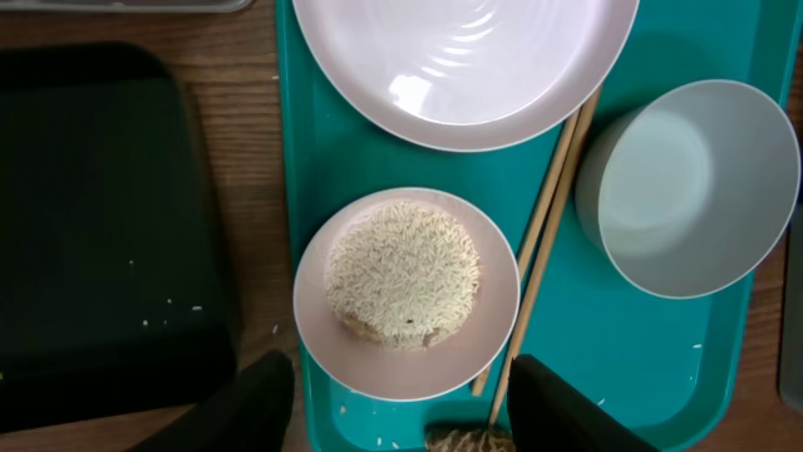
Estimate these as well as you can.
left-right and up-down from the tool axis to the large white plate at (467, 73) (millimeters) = 37 to the right, 49 up
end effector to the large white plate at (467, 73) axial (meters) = 0.178
